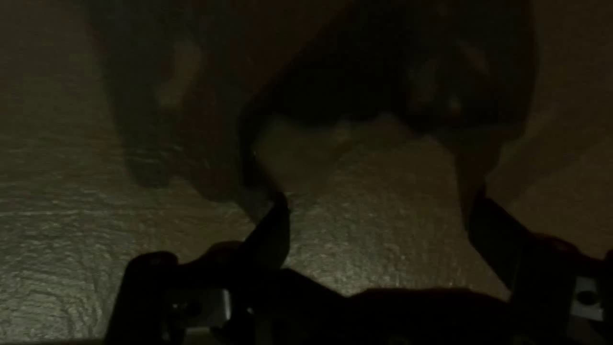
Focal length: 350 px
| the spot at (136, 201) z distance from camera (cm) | 13 |
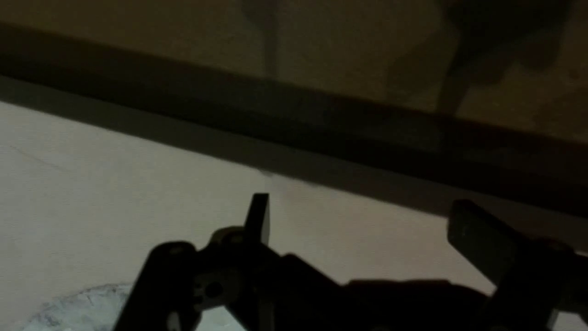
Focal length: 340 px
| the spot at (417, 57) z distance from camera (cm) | 17 |
